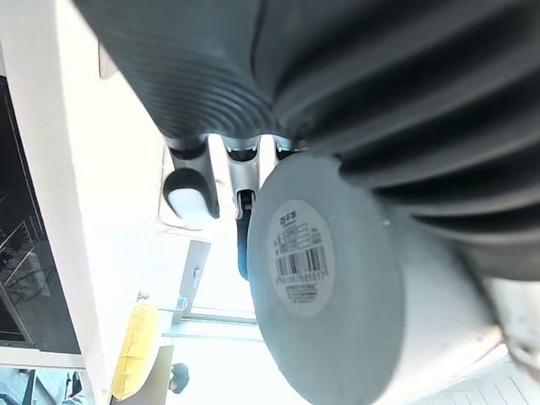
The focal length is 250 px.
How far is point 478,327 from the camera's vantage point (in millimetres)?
63

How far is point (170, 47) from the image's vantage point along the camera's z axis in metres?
0.058

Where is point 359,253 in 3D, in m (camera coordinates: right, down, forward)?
(0.021, 0.011, 0.064)

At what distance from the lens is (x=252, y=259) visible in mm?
113

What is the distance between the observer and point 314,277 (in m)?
0.081

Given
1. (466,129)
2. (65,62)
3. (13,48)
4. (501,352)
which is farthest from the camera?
(65,62)

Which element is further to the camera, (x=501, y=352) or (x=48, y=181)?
(x=48, y=181)

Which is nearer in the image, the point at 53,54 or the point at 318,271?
the point at 318,271

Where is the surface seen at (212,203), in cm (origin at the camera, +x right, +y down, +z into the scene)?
(-3.1, -0.3, 12.4)

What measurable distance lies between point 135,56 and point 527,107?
0.081 m

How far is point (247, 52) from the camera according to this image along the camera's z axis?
0.055 meters

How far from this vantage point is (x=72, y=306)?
1.320 feet

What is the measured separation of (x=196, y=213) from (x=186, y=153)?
0.096ft

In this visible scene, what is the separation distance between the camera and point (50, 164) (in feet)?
0.733

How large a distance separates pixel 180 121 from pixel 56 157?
207mm

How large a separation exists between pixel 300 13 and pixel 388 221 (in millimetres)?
44

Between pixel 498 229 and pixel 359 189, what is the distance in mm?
28

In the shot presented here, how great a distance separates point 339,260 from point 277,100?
4.5 cm

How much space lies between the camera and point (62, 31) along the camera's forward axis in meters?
0.185

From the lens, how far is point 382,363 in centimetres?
6.1

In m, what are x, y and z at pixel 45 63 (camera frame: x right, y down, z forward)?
(-0.158, -0.100, 0.175)

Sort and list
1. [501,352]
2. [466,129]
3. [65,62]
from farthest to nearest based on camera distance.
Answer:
[65,62] > [501,352] > [466,129]

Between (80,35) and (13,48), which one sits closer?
(13,48)
